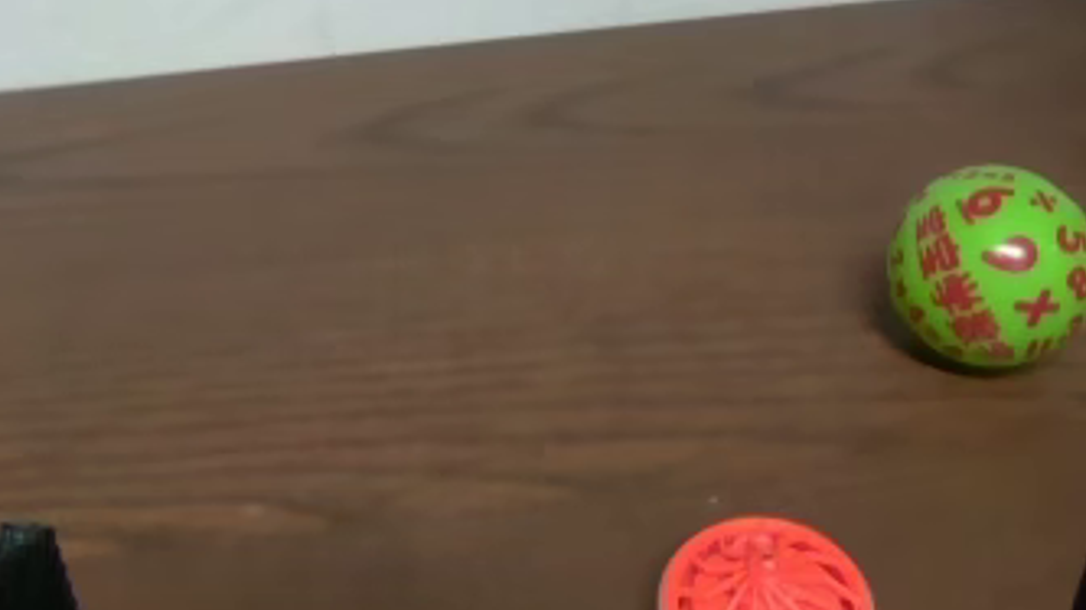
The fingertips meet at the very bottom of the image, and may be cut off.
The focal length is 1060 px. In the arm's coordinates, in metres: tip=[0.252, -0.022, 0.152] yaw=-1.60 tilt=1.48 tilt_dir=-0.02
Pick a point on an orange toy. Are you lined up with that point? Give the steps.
Orange toy: pixel (764, 595)
Spot straight below the gripper: below the image
Offset right in the image ≈ 0.046 m
Offset up in the image ≈ 0.108 m
Image right, in the arm's axes = (cos(yaw), sin(yaw)) = (cos(-1.60), sin(-1.60)) = (-0.029, -1.000)
Image up, in the arm's axes = (-sin(yaw), cos(yaw)) = (1.000, -0.029)
Move = offset right * image right + offset up * image up = 0.046 * (-0.029, -1.000) + 0.108 * (1.000, -0.029) = (0.107, -0.049) m
Target = tip + move = (0.252, -0.022) + (0.107, -0.049) = (0.359, -0.071) m
Length of the move = sqrt(0.107^2 + (-0.049)^2) = 0.118 m
Lined up (within 0.02 m)? 0.118 >= 0.02, so no
